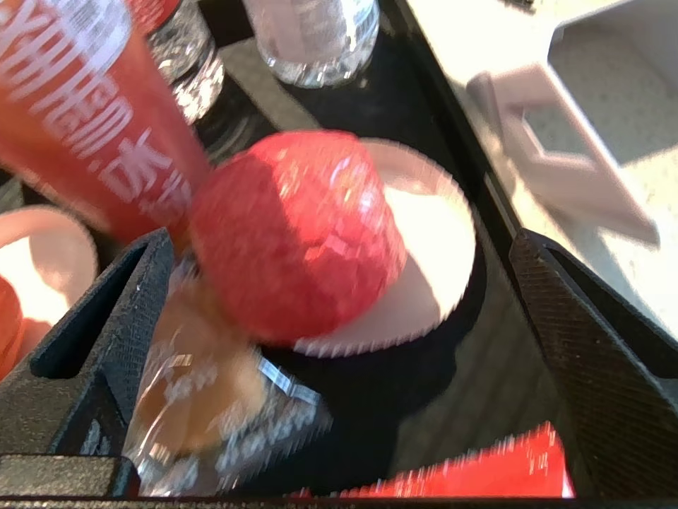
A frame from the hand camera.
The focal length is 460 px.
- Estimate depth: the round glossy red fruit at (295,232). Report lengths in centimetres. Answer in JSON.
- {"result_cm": 15.0}
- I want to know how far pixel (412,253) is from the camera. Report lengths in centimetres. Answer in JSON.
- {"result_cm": 20.6}
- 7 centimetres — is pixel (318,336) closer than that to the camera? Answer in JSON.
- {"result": false}
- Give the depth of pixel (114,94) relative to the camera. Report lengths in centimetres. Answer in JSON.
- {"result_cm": 14.5}
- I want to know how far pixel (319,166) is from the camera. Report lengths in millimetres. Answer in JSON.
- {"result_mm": 156}
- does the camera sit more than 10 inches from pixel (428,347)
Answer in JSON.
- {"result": false}
